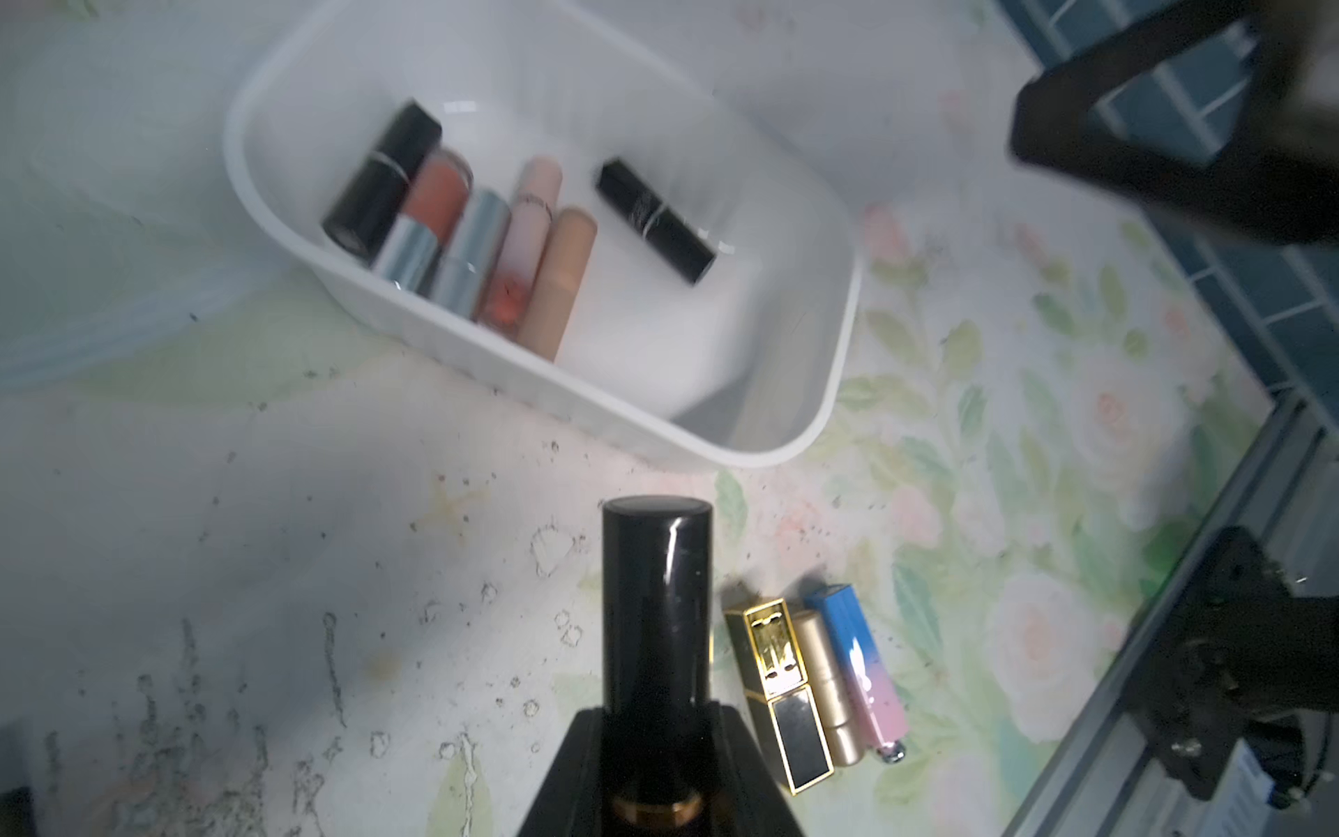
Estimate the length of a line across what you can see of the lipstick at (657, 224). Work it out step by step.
Actual span ≈ 7.6 cm
Endpoints: (602, 169), (705, 271)
Span in pixels = sqrt((705 - 602)^2 + (271 - 169)^2) = 145 px
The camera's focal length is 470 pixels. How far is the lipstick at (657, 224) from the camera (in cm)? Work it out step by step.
Distance from the camera = focal length * actual span / span in pixels = 470 * 7.6 / 145 = 24.6 cm
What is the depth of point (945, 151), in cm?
39.6
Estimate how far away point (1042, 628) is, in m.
0.301
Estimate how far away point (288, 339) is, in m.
0.209
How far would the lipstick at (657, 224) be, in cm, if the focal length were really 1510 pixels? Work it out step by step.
Distance from the camera = focal length * actual span / span in pixels = 1510 * 7.6 / 145 = 79.1 cm
